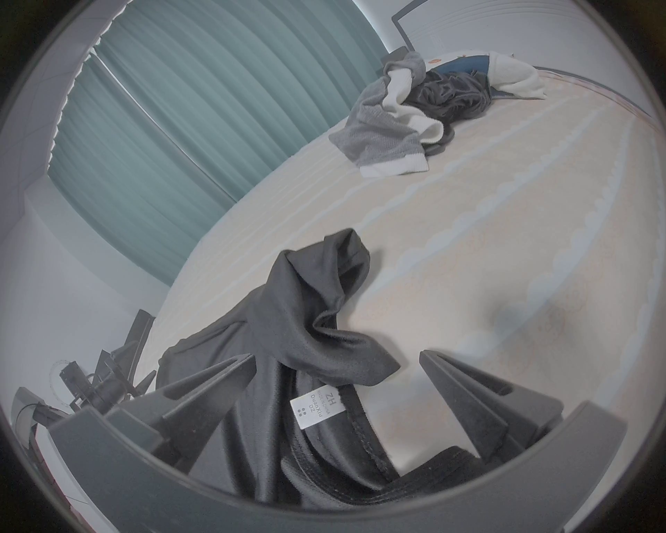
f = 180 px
Distance of the surface at (295, 348) from the lens, in centimetres? Roughly is fine. Answer in JSON.
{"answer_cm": 10}
Can you tell how much farther the camera is from the surface at (301, 102) than from the surface at (177, 287), in centimetres? Roughly is fine. Answer in JSON.
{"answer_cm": 28}
the surface at (248, 141) further than 200 cm from cam
Answer in JSON.
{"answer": false}
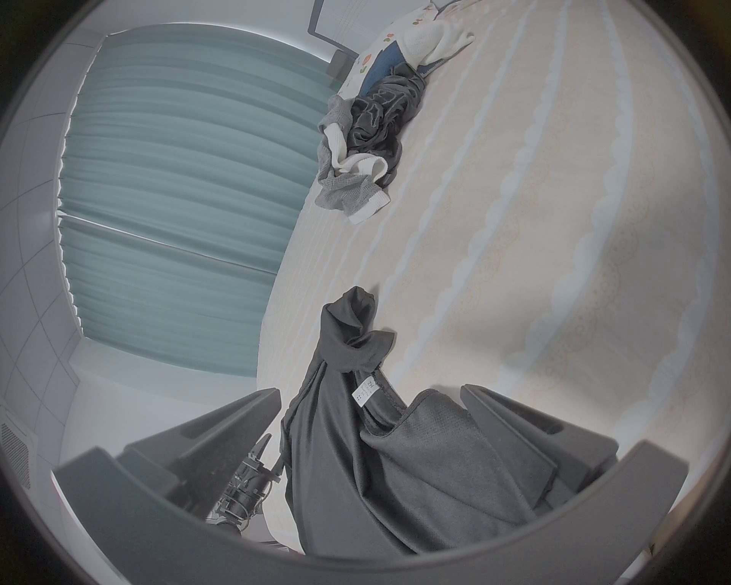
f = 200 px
Distance of the surface at (198, 391) from the lens, in centimetres? Roughly is fine. Answer in JSON.
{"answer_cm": 178}
Can you tell how much farther the camera is from the surface at (200, 275) than from the surface at (465, 147), in centimetres? Roughly is fine. Answer in JSON.
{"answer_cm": 125}
the surface at (434, 267) further than 9 cm from cam
Answer in JSON.
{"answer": true}
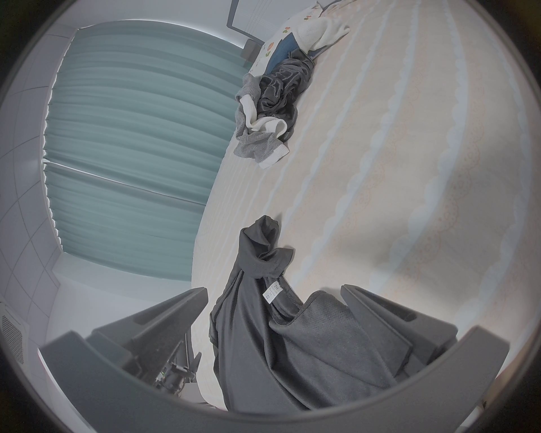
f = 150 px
Distance of the surface at (239, 194) from the lens, in centimetres? Roughly is fine. Answer in JSON.
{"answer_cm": 48}
Can you tell how much farther the camera is from the surface at (196, 253) than from the surface at (367, 187), in centimetres? Roughly is fine. Answer in JSON.
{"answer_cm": 106}
the surface at (293, 204) further than 10 cm from cam
Answer in JSON.
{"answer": true}
